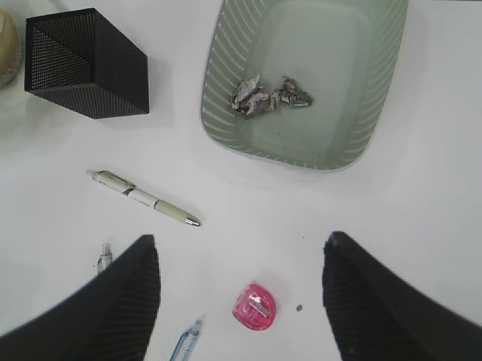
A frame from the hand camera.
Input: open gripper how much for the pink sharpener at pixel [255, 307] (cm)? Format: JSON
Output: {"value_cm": 4.2}
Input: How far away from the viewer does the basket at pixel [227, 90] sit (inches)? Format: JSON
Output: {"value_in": 15.1}
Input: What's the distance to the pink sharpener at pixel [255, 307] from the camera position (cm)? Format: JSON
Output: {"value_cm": 36.9}
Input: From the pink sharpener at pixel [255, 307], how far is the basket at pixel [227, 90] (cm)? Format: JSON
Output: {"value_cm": 22.2}
